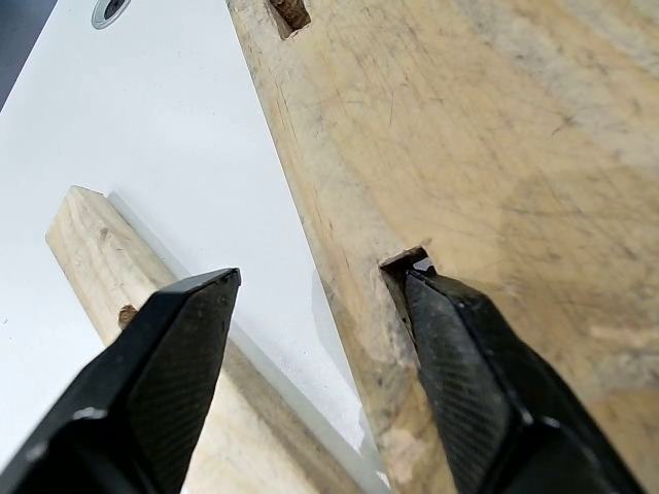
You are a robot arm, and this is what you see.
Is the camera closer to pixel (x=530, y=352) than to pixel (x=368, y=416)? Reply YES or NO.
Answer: YES
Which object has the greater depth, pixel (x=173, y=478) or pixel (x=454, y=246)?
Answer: pixel (x=454, y=246)
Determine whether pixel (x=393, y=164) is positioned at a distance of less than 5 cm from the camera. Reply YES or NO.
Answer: NO
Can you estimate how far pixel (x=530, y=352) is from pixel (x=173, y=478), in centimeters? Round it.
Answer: 8 cm
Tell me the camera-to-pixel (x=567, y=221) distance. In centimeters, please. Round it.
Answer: 8 cm
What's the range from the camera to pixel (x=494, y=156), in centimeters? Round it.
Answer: 9 cm
